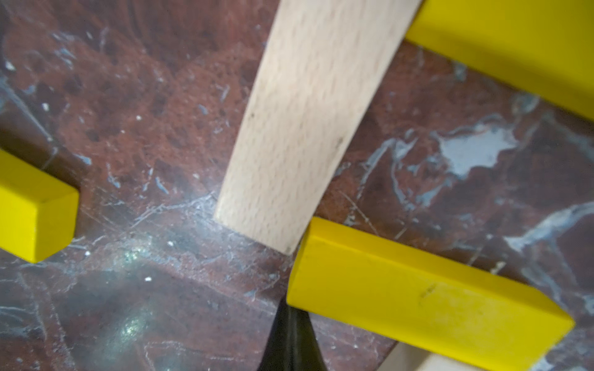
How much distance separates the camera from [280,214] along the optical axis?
2.55 inches

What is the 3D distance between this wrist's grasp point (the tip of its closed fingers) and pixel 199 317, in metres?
0.049

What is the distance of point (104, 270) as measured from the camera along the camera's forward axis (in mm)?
102

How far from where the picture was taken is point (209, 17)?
0.063 m

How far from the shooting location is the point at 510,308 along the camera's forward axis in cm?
6.7

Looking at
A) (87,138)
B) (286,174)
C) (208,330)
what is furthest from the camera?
(208,330)

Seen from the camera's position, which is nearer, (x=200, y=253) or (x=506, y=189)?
(x=506, y=189)

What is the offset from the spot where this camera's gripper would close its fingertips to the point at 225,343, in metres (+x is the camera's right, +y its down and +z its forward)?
(-0.035, 0.027, 0.015)

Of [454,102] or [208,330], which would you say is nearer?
[454,102]

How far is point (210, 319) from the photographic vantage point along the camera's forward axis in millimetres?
105

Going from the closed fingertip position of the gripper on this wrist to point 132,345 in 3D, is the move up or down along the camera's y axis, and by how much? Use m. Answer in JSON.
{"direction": "down", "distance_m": 0.034}

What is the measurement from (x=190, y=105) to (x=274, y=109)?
3.5 cm

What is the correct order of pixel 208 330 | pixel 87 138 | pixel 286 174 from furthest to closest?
pixel 208 330
pixel 87 138
pixel 286 174

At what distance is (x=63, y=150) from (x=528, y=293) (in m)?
0.181

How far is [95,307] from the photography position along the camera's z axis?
112 mm

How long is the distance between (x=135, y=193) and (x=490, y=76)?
0.422 ft

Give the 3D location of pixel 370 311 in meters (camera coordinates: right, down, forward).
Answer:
(0.028, 0.041, 0.074)

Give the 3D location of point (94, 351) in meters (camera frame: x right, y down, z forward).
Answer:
(-0.117, 0.093, 0.125)

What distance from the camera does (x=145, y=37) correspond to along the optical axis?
67 millimetres

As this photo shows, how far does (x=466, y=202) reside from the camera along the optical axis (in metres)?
0.073

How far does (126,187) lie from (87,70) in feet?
0.132

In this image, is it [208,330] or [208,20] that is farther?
[208,330]

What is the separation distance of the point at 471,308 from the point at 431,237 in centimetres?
2.3

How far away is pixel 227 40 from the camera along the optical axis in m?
0.065

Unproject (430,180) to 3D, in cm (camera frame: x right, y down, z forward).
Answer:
(4.8, -0.2, 7.2)

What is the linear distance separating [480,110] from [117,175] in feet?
0.428

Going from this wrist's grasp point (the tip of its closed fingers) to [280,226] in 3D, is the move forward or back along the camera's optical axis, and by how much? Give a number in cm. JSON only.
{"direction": "back", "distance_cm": 2.9}
